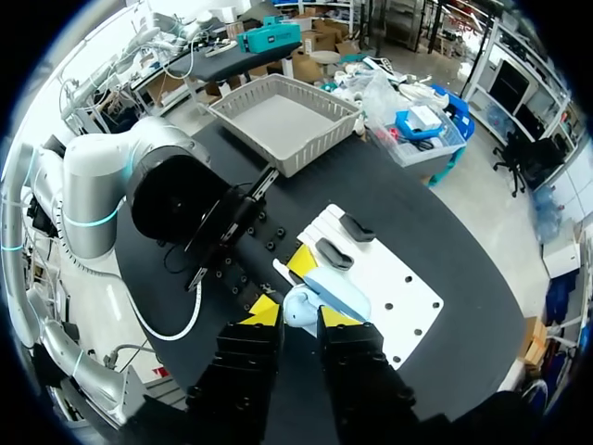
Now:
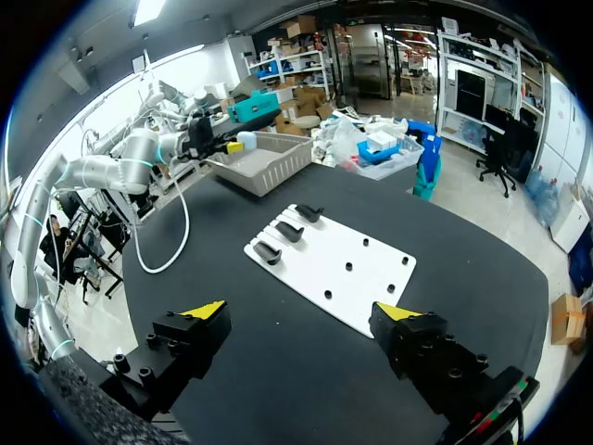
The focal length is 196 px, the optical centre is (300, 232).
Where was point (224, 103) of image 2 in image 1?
[231, 28]
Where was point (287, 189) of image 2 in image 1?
[321, 172]
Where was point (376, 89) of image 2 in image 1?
[404, 38]
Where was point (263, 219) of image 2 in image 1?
[295, 217]
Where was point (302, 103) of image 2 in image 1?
[321, 36]
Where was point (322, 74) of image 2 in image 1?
[349, 11]
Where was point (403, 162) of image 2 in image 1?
[441, 149]
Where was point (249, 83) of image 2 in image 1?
[262, 9]
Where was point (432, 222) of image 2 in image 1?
[465, 259]
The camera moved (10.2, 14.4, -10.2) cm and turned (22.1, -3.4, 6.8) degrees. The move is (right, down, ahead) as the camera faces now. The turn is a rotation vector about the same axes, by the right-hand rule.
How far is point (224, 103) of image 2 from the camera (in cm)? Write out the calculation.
In image 1: (231, 28)
Lens distortion: too large to triangulate
Depth by eye ≈ 245.6 cm
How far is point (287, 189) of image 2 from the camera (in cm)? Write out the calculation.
In image 1: (321, 172)
Lens distortion: small
With the camera's turn undone = (321, 172) rotated by (-22.1, 3.4, -6.8) degrees = (329, 246)
Disparity in y = 246 − 189 = 57 px
Pixels from centre = 246 − 232 = 14 px
Depth = (focal length × move down − pixels from centre × move ahead) ÷ disparity = (196 × 14.4 − 14 × (-10.2)) ÷ 57 = (2822.4 − (-142.8)) ÷ 57 = 2965.2 ÷ 57 = 52.0 cm
